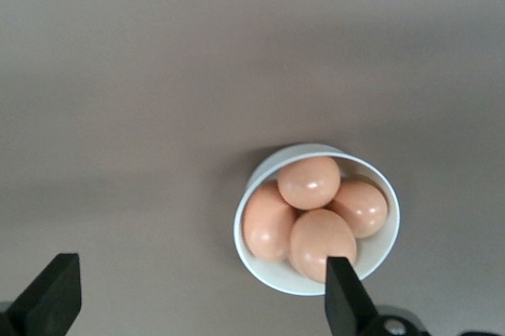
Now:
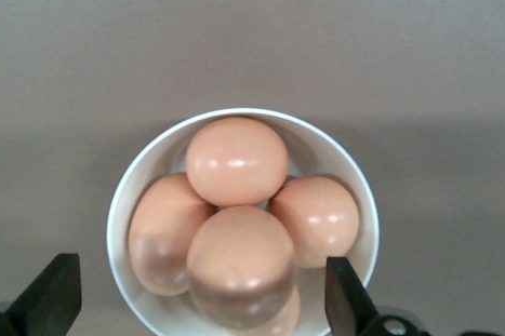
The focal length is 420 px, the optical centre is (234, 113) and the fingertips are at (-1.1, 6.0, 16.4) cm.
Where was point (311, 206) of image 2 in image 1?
[358, 204]
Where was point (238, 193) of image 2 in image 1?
[314, 203]
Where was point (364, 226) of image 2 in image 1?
[390, 211]
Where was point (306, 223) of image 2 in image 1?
[355, 214]
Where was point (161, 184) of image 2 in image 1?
[261, 193]
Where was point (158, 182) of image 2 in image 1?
[258, 193]
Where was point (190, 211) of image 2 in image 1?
[284, 212]
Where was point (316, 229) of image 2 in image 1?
[362, 217]
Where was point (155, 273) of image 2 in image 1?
[264, 249]
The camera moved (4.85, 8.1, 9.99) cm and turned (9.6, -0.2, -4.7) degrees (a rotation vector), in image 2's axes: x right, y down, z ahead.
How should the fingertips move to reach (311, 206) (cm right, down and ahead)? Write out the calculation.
Match in image 1: (358, 204)
Lens distortion: small
With the camera's turn undone = (358, 204) rotated by (-9.6, 0.2, 4.7) degrees = (355, 292)
Parallax in y = 292 - 206 = 86 px
Pixels from centre = 292 - 113 = 179 px
Depth = (focal length · move down - pixels from centre · move ahead) / parallax = (420 · 8.1 - 179 · 9.99) / 86 = (3402 - 1788.21) / 86 = 1613.79 / 86 = 18.8 cm
Right of the camera = (x - centre x) · depth / focal length = (311 - 234) · 18.8 / 420 = 3.4 cm
Down from the camera = (y - centre y) · depth / focal length = (206 - 113) · 18.8 / 420 = 4.2 cm
Offset = (right, down, depth) - fingertips = (3.4, 4.2, 18.8) - (-1.1, 6.0, 16.4) = (4.5, -1.8, 2.4) cm
If I closed now, would that point be between the fingertips? no
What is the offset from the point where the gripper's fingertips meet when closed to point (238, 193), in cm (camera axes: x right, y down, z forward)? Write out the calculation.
Match in image 1: (314, 203)
Lens distortion: small
With the camera's turn undone = (314, 203) rotated by (-9.6, 0.2, 4.7) degrees = (309, 287)
Parallax in y = 287 - 193 = 94 px
Pixels from centre = 287 - 113 = 174 px
Depth = (focal length · move down - pixels from centre · move ahead) / parallax = (420 · 8.1 - 174 · 9.99) / 94 = (3402 - 1738.26) / 94 = 1663.74 / 94 = 17.7 cm
Right of the camera = (x - centre x) · depth / focal length = (238 - 234) · 17.7 / 420 = 0.2 cm
Down from the camera = (y - centre y) · depth / focal length = (193 - 113) · 17.7 / 420 = 3.4 cm
Offset = (right, down, depth) - fingertips = (0.2, 3.4, 17.7) - (-1.1, 6.0, 16.4) = (1.3, -2.6, 1.3) cm
If I closed now, would that point be between the fingertips? no
